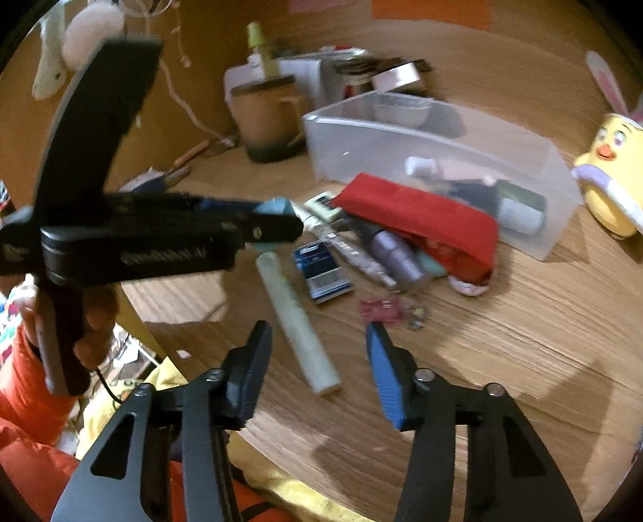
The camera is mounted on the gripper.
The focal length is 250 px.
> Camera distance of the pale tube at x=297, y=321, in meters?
Maybe 0.140 meters.
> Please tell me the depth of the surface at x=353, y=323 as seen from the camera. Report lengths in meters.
Looks like 0.150 meters.
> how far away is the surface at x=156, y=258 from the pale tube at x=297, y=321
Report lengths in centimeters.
roughly 8.8 centimeters
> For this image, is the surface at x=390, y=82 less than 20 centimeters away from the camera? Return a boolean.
False
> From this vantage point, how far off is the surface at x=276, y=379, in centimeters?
Roughly 13.1 centimeters.
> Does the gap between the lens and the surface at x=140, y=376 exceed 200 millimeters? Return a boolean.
True
